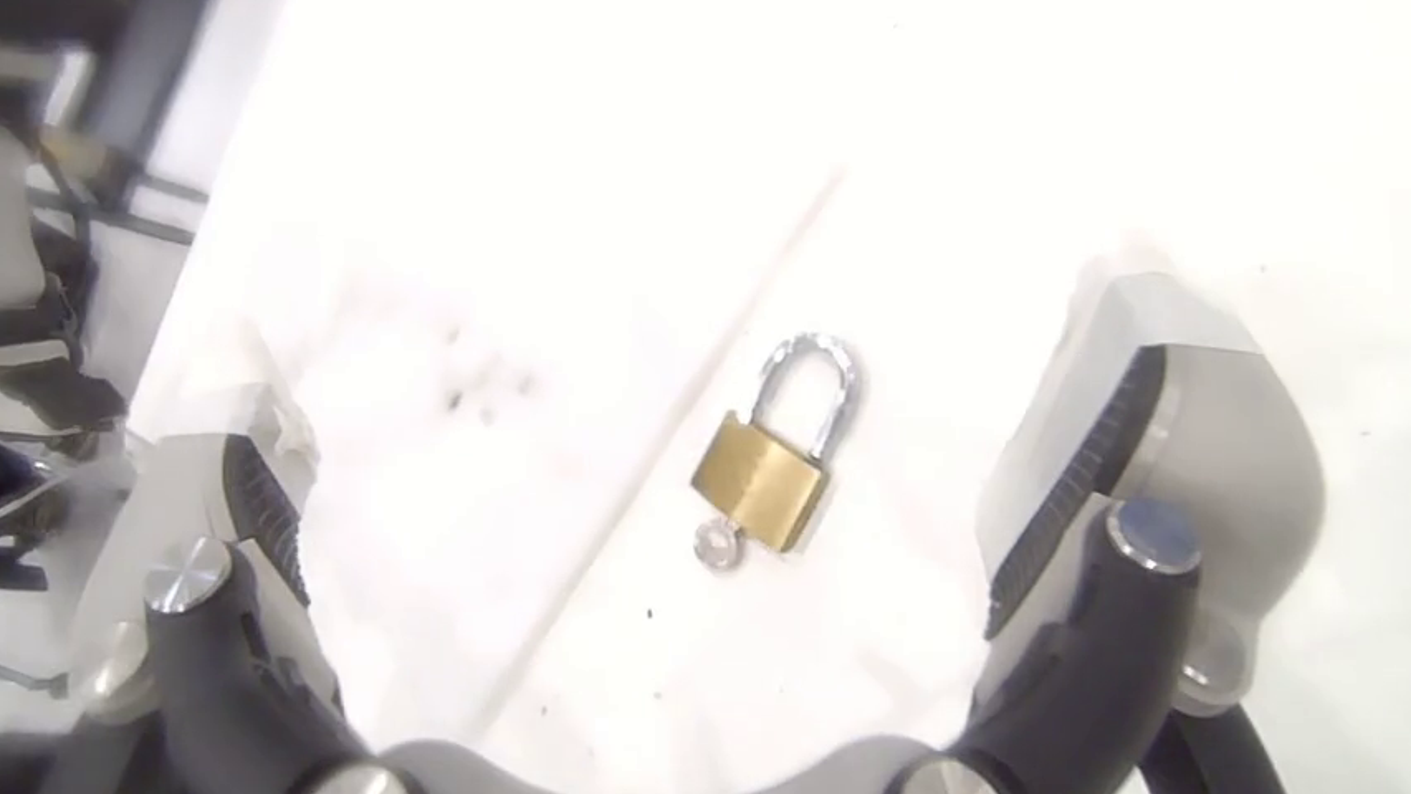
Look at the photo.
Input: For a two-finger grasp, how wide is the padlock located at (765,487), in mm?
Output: Roughly 45 millimetres.
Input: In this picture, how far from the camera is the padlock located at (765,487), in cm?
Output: Roughly 29.0 centimetres.
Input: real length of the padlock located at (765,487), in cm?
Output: Roughly 9.8 centimetres.
